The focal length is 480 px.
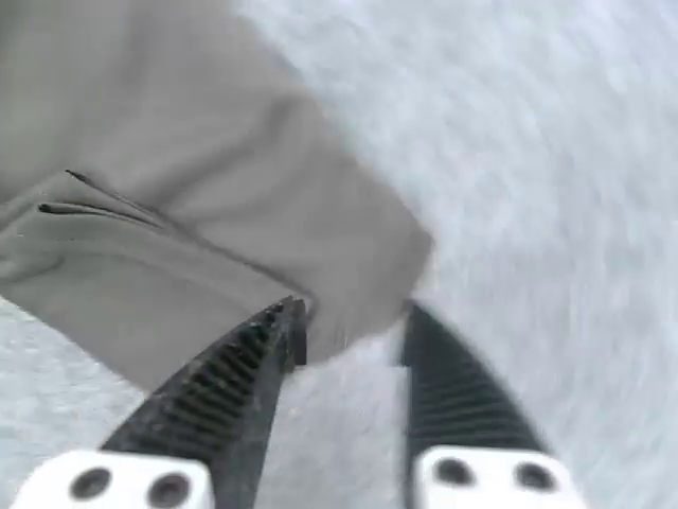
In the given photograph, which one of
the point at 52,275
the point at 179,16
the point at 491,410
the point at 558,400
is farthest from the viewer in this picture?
the point at 558,400

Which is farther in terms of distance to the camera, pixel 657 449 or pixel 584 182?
pixel 657 449

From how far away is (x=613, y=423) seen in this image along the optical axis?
0.902ft

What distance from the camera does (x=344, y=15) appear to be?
183 mm

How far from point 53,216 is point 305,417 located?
147 millimetres

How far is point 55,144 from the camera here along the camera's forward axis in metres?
0.185

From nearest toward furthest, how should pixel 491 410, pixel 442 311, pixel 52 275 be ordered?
pixel 491 410
pixel 52 275
pixel 442 311

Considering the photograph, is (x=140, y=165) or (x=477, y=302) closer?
(x=140, y=165)

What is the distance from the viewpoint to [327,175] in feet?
0.666

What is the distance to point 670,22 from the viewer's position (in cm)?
20.2

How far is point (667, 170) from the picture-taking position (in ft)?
0.741

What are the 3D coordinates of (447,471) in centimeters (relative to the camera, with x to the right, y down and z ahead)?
(1.8, 3.5, 7.6)

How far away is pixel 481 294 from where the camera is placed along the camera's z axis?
0.234 m

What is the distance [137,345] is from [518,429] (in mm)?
179

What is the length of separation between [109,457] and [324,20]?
0.163 m

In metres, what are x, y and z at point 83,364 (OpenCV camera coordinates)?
(-0.112, 0.052, 0.217)

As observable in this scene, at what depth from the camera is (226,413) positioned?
3.53 inches

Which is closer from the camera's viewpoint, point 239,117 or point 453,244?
point 239,117

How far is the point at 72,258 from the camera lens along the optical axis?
202 mm

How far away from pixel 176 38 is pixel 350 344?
0.493 ft

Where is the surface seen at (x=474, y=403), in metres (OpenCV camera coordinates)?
(0.027, 0.030, 0.092)

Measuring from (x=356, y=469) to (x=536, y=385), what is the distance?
0.106 m
